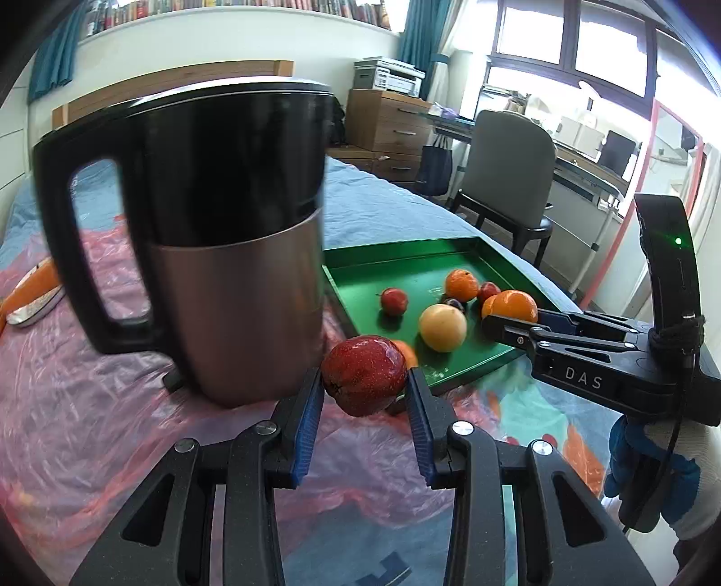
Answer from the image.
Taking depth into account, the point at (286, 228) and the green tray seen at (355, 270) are 9 inches apart.
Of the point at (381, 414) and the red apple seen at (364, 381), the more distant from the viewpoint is the point at (381, 414).
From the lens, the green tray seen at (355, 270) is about 15 inches away.
